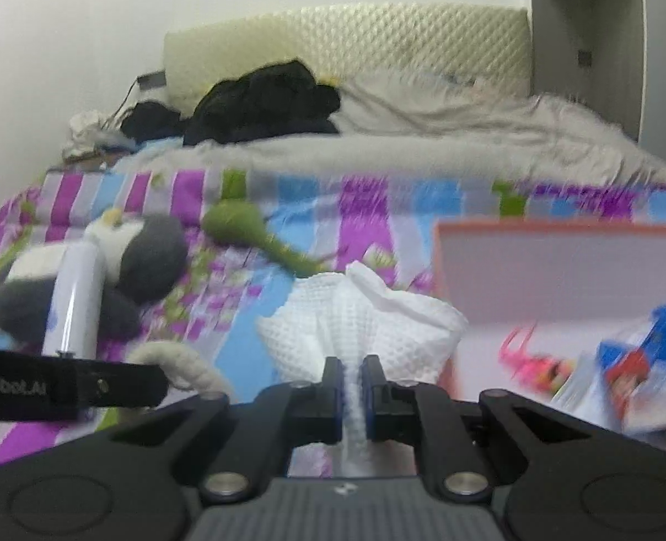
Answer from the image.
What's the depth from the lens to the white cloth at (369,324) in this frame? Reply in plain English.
Maybe 178 millimetres.
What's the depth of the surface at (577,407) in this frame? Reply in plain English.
Maybe 285 millimetres.
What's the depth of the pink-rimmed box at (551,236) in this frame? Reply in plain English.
Maybe 353 millimetres.
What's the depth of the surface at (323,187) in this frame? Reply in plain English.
Maybe 690 millimetres.
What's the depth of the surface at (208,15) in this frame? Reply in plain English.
Maybe 1728 millimetres.
